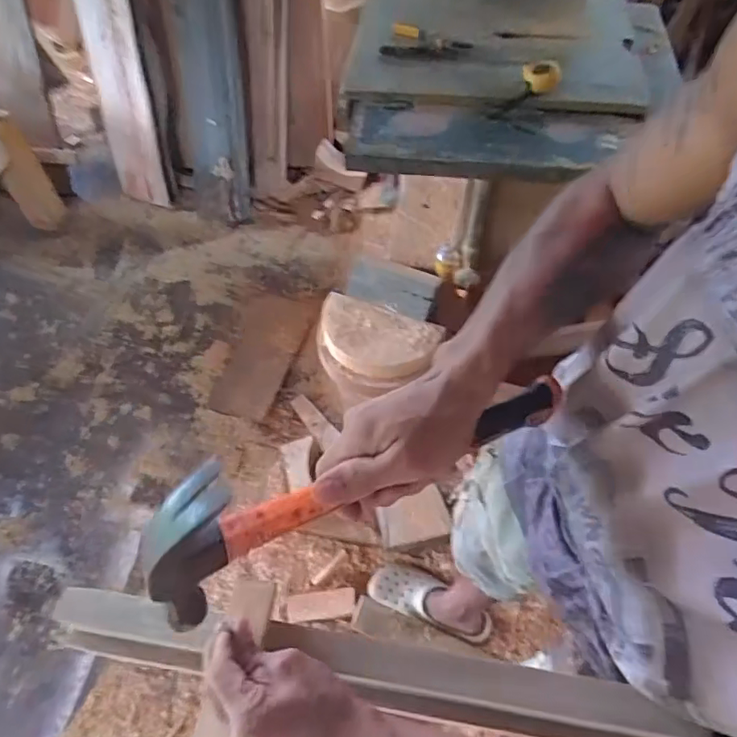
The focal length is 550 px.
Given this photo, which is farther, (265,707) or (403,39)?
(403,39)

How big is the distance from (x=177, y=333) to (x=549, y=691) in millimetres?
1683

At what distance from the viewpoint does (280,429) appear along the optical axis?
1690 mm

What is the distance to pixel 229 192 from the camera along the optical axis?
7.166 feet

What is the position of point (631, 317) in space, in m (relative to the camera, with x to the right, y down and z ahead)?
(0.179, -0.035, 0.374)

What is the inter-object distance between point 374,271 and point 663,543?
1141mm

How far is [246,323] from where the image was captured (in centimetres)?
193.1

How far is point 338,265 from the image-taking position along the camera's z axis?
6.855 ft

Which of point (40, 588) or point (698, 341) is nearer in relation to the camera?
point (698, 341)

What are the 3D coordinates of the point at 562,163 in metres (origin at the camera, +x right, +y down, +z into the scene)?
(0.330, -0.350, 0.921)

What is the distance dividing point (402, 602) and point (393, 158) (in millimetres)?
969

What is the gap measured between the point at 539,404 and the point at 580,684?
23.3 cm

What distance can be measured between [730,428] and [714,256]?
9.0cm

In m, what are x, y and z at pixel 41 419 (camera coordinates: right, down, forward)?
(-1.054, 0.159, 1.800)

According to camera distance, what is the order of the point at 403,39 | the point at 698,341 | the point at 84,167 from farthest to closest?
the point at 84,167, the point at 403,39, the point at 698,341

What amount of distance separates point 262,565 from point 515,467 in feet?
3.103

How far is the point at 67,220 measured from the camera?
2.259m

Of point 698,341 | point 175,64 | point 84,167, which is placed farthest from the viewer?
point 84,167

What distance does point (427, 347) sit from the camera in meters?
1.369

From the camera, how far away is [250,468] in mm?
1607

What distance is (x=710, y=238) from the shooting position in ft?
0.911

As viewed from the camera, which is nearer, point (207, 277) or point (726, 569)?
point (726, 569)

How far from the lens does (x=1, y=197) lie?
80.52 inches
